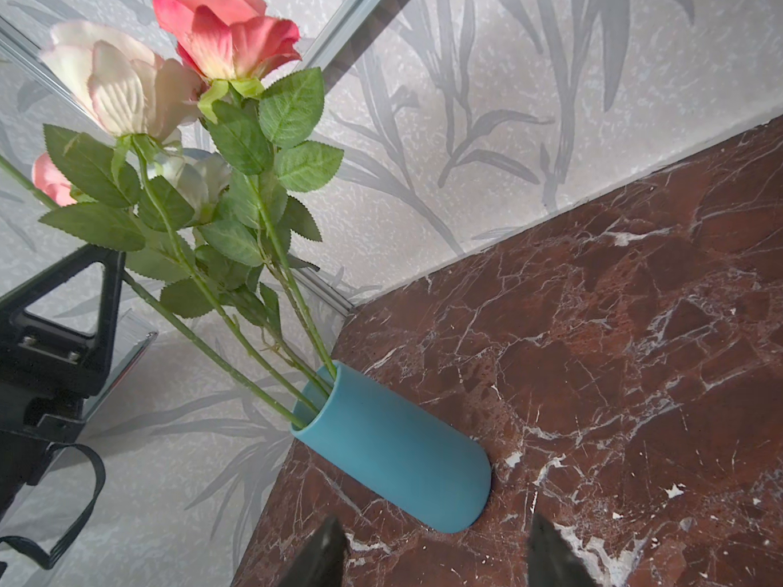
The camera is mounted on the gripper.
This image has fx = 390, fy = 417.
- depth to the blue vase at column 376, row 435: 344 mm.
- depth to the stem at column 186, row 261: 280 mm.
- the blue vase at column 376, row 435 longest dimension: 217 mm.
